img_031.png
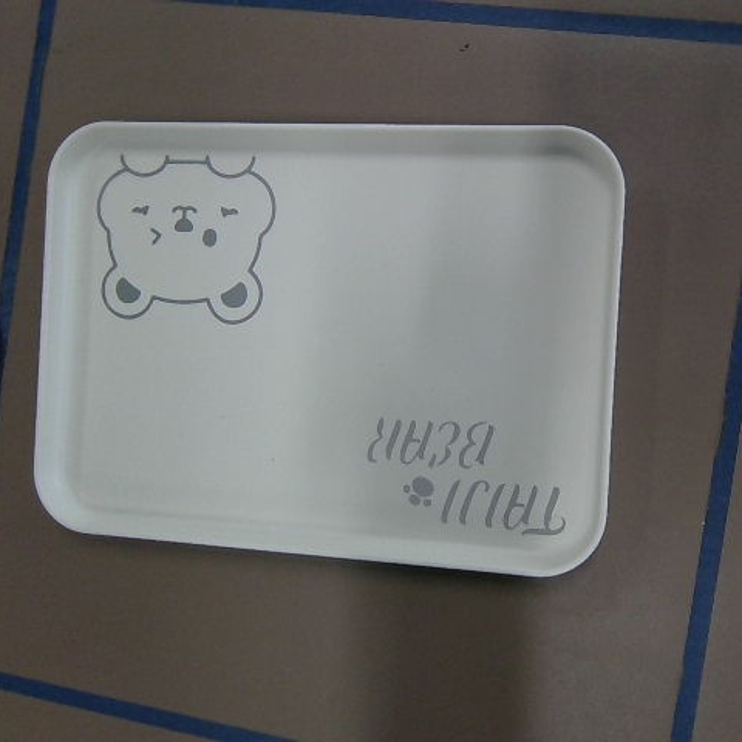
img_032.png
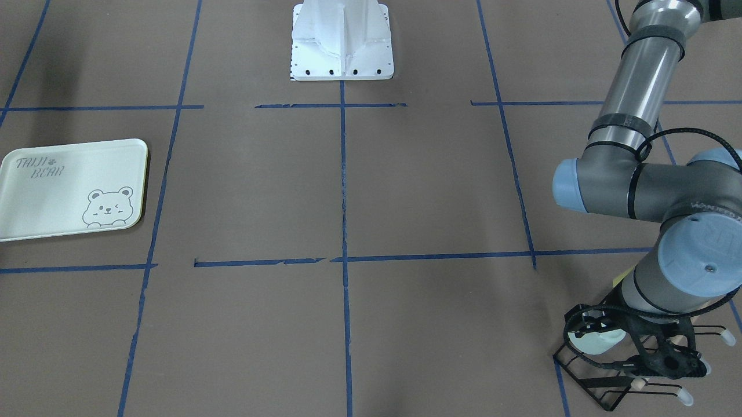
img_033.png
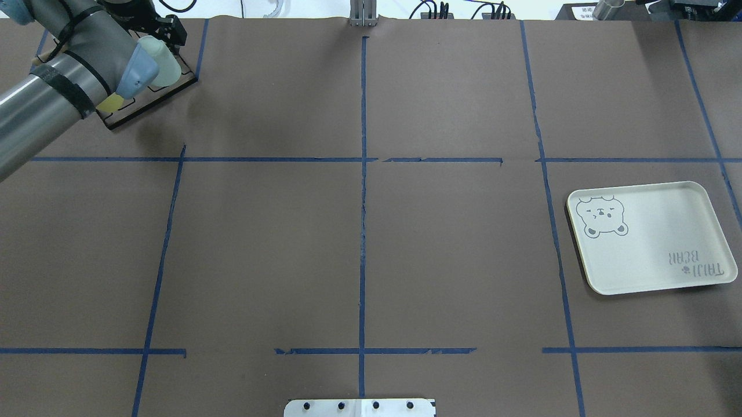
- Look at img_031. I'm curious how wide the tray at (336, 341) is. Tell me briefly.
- Just about 311 millimetres.
